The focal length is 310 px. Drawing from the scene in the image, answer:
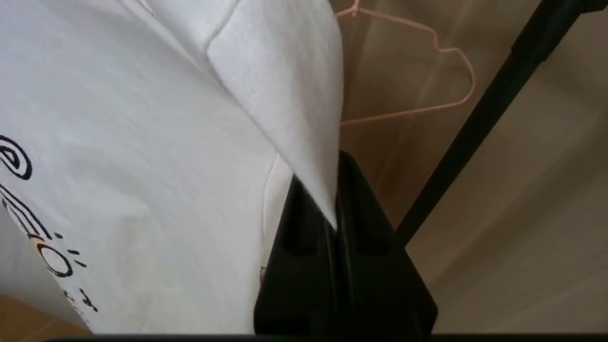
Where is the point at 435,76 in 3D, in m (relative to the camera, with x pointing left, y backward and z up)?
(-0.214, -0.489, 0.153)

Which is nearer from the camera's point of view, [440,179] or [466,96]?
[440,179]

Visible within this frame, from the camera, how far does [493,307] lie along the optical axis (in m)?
0.627

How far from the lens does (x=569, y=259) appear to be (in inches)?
18.12

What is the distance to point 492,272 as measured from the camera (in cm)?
58.1

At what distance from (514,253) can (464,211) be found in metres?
0.104

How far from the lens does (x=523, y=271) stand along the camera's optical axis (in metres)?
0.530

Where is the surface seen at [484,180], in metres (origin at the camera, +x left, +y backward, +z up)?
(-0.305, -0.508, -0.015)

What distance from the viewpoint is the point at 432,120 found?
0.527m

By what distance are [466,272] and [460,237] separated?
8.2 cm

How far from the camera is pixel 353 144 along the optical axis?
2.236 feet

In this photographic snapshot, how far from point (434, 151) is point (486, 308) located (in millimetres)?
370

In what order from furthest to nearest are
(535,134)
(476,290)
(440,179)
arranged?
1. (476,290)
2. (535,134)
3. (440,179)

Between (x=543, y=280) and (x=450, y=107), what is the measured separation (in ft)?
1.087

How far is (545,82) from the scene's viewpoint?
1.261 ft

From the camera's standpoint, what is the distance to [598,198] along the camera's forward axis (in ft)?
1.320

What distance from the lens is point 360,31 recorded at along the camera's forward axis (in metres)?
0.519

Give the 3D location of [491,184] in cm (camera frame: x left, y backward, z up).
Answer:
(-31.4, -50.5, -2.1)

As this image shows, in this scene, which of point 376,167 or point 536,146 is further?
point 376,167

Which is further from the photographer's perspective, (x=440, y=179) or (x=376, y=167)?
(x=376, y=167)

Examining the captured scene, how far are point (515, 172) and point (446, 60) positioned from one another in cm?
20.3

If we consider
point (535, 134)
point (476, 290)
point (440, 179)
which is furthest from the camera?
point (476, 290)

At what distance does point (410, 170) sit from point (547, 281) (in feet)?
0.943
